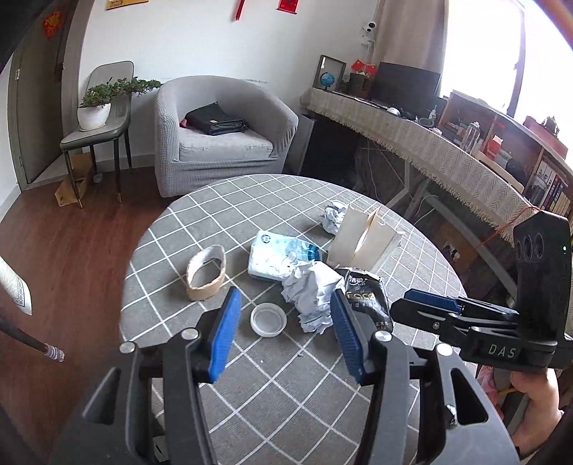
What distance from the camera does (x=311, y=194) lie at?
0.389 meters

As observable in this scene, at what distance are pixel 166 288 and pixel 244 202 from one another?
175mm

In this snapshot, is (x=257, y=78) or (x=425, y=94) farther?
(x=257, y=78)

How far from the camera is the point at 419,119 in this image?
752mm

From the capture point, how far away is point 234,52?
105.3 cm

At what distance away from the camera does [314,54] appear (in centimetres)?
121.8

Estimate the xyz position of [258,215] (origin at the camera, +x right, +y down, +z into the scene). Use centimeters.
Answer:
(-3.6, -2.9, 30.4)

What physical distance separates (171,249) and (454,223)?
3.915 ft

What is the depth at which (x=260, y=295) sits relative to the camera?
0.209 meters

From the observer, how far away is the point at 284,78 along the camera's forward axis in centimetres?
130.6

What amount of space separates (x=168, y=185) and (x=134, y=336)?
946mm

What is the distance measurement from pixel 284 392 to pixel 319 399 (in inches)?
1.16

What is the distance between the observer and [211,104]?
115.2 cm

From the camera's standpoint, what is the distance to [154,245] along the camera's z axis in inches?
8.64

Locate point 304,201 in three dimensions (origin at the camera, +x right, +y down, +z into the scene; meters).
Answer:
(0.033, -0.059, 0.364)

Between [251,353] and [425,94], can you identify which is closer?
[251,353]

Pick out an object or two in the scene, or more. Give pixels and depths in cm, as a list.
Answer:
- blue tissue pack [282,258]: 23.4 cm
- white lid [268,318]: 18.9 cm
- tape roll [206,273]: 21.2 cm
- crumpled paper [312,286]: 17.5 cm

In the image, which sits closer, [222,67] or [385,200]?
[222,67]
